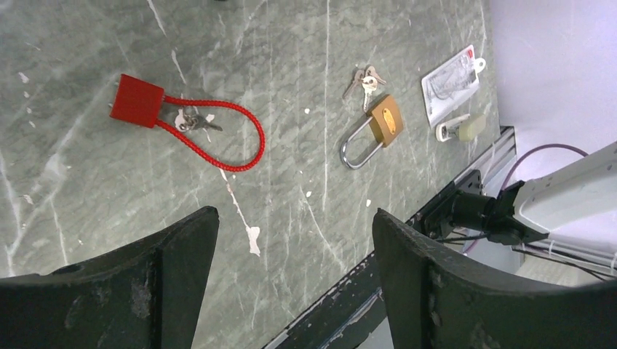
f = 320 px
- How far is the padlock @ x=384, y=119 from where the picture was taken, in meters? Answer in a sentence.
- In this image, the depth of the padlock @ x=384, y=119 is roughly 0.412 m.
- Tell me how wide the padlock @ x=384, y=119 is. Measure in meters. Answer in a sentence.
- A gripper closing on the padlock @ x=384, y=119 needs an opening of about 0.046 m.
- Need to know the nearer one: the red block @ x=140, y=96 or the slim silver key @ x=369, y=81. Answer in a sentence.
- In the comparison between the red block @ x=140, y=96 and the slim silver key @ x=369, y=81, the closer to the camera is the red block.
